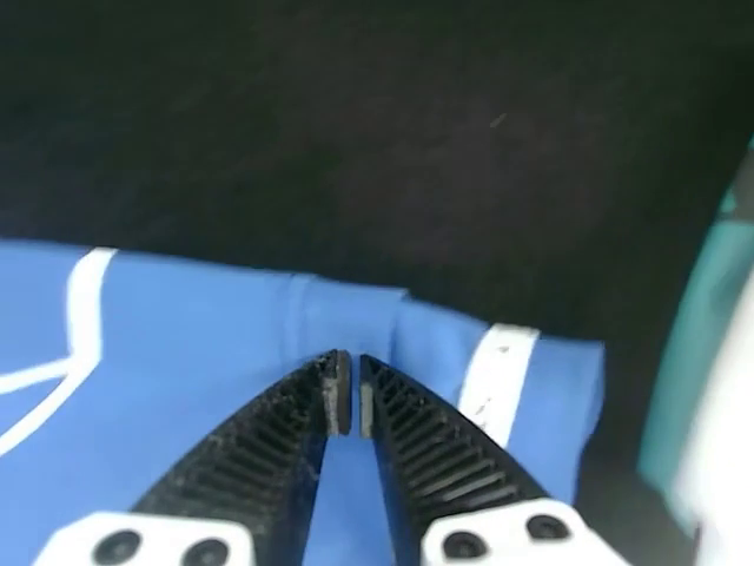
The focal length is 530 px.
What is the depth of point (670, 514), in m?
0.155
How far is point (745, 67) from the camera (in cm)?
14.3
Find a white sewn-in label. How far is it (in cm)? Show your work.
Position in the image: (496, 372)
Edge pixels: (467, 373), (521, 388)
Span in pixels = √((521 − 467)² + (388 − 373)²) = 56 px
Actual span ≈ 1.4 cm
Distance = focal length × actual span ÷ span in pixels = 530 × 1.4 ÷ 56 = 13.2 cm
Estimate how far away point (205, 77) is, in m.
0.141
